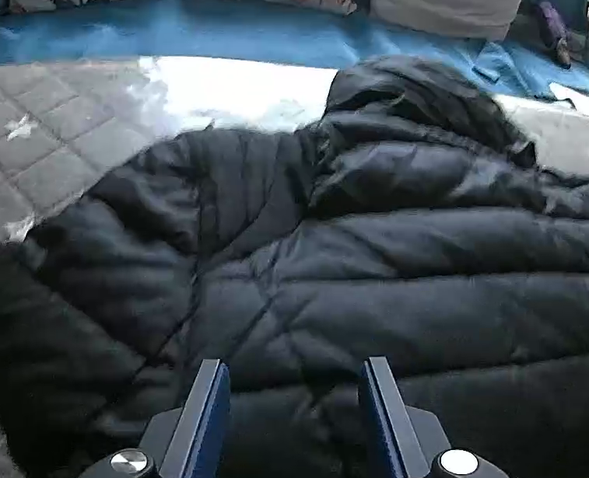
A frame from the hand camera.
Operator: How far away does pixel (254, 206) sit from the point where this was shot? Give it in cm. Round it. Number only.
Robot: 21
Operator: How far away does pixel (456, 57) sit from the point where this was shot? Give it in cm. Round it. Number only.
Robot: 146
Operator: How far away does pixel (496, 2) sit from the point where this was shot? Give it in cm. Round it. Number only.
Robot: 155
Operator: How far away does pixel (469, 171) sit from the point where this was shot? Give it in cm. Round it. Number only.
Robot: 24
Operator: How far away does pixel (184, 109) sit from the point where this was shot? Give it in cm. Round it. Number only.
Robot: 40
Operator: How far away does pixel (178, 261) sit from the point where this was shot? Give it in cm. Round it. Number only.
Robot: 18
